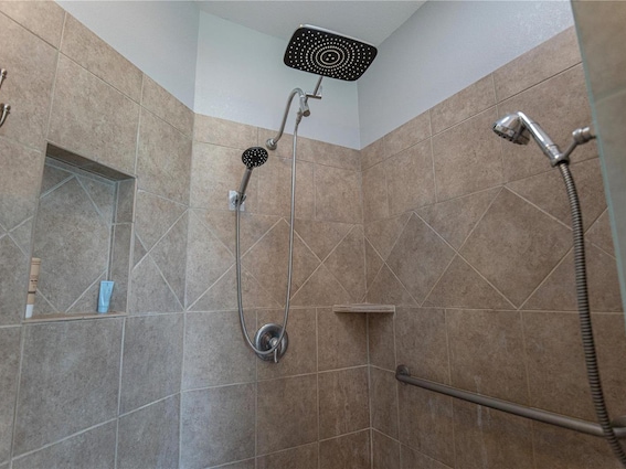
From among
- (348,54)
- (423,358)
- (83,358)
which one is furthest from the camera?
(423,358)

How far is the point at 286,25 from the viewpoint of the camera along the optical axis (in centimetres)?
149

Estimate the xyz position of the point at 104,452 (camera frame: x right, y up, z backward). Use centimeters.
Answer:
(-57, -60, -88)

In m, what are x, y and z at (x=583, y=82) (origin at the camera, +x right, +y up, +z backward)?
(0.72, 0.40, -0.85)

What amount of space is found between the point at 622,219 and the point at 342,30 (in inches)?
60.0

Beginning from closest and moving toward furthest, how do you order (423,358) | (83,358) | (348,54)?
(83,358)
(348,54)
(423,358)

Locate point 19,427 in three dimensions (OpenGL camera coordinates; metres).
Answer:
(-0.64, -0.42, -0.69)

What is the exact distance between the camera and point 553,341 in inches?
34.6

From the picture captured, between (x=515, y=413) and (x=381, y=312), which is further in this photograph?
(x=381, y=312)

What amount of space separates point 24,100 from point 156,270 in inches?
22.6

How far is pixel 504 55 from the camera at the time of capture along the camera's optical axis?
106cm

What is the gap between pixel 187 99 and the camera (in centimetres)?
130

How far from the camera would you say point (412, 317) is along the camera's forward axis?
51.3 inches

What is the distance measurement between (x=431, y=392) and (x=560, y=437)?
16.4 inches

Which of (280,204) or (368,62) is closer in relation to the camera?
(368,62)

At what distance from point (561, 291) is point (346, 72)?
933 millimetres

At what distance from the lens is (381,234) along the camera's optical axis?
1.51 meters

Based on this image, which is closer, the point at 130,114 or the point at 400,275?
the point at 130,114

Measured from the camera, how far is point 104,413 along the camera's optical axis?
2.90ft

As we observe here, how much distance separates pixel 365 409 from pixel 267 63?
169 cm

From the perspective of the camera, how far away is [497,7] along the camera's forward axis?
3.58 ft

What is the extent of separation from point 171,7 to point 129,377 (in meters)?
1.34

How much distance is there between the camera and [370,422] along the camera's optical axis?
1484 millimetres
